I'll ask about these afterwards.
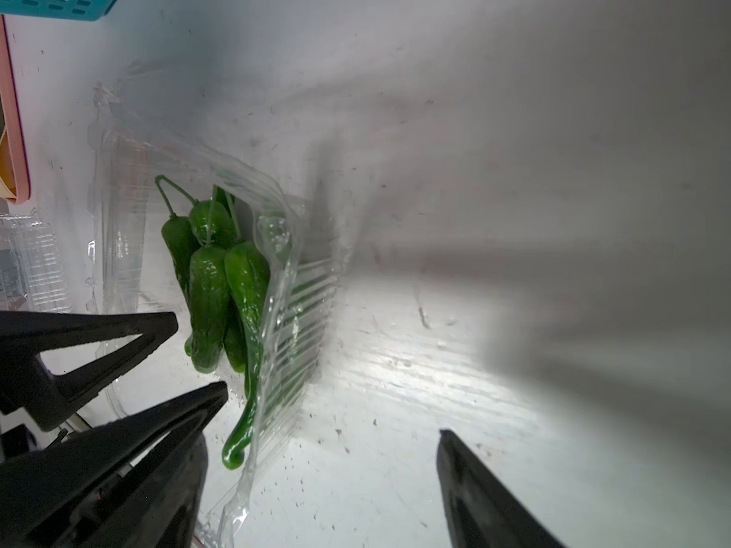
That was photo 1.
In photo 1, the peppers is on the left.
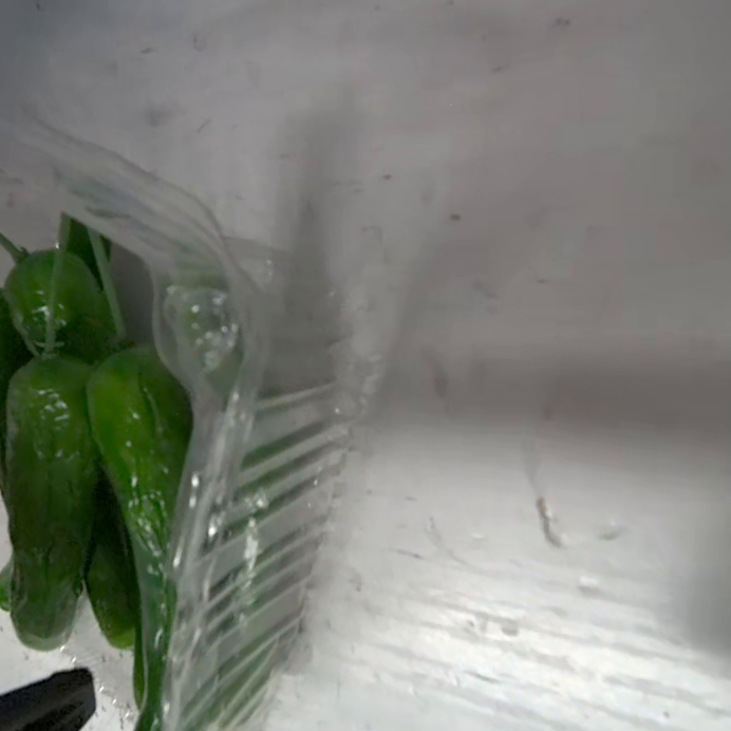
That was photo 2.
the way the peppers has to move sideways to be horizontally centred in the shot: right.
